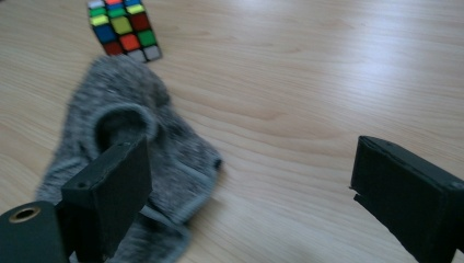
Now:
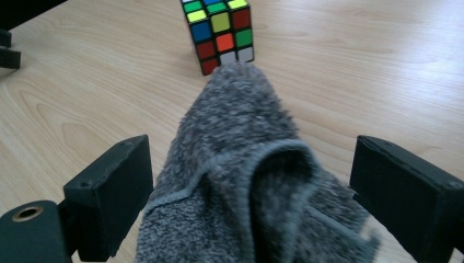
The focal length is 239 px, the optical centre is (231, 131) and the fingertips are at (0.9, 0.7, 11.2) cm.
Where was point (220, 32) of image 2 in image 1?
[124, 33]
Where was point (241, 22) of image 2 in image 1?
[141, 25]
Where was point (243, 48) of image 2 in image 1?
[148, 47]
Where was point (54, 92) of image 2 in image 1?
out of view
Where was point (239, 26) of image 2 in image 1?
[140, 28]
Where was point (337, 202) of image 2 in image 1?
[198, 156]
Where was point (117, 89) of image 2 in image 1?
[36, 88]
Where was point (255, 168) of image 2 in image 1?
[97, 123]
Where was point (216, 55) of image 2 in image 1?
[124, 53]
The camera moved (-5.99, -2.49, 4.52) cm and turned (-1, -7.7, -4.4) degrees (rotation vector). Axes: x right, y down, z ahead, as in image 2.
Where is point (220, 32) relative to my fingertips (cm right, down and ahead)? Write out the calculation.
Match in image 1: (124, 33)
Lens distortion: small
With the camera's turn undone = (124, 33) rotated by (1, 7.7, 4.4) degrees = (167, 26)
Disparity in x = 167 − 220 = -53 px
Pixels from centre = 167 − 231 = -64 px
Depth = (focal length × move right − pixels from centre × move ahead) ÷ disparity = (239 × (-5.99) − (-64) × 4.52) ÷ (-53) = (-1431.61 − (-289.28)) ÷ (-53) = -1142.33 ÷ (-53) = 21.6 cm
Right of the camera = (x − centre x) × depth ÷ focal length = (220 − 231) × 21.6 ÷ 239 = -1.0 cm
Down from the camera = (y − centre y) × depth ÷ focal length = (32 − 131) × 21.6 ÷ 239 = -8.9 cm
Offset = (right, down, depth) − fingertips = (-1.0, -8.9, 21.6) − (0.9, 0.7, 11.2) = (-1.9, -9.6, 10.4) cm
Is that point where the fingertips would close? no
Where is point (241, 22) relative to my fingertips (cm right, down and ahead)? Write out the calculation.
Match in image 1: (141, 25)
Lens distortion: small
With the camera's turn undone = (141, 25) rotated by (1, 7.7, 4.4) degrees = (184, 19)
Disparity in x = 184 − 241 = -57 px
Pixels from centre = 184 − 231 = -47 px
Depth = (focal length × move right − pixels from centre × move ahead) ÷ disparity = (239 × (-5.99) − (-47) × 4.52) ÷ (-57) = (-1431.61 − (-212.44)) ÷ (-57) = -1219.17 ÷ (-57) = 21.4 cm
Right of the camera = (x − centre x) × depth ÷ focal length = (241 − 231) × 21.4 ÷ 239 = 0.9 cm
Down from the camera = (y − centre y) × depth ÷ focal length = (22 − 131) × 21.4 ÷ 239 = -9.8 cm
Offset = (right, down, depth) − fingertips = (0.9, -9.8, 21.4) − (0.9, 0.7, 11.2) = (0.0, -10.5, 10.2) cm
Is that point where the fingertips would close? no
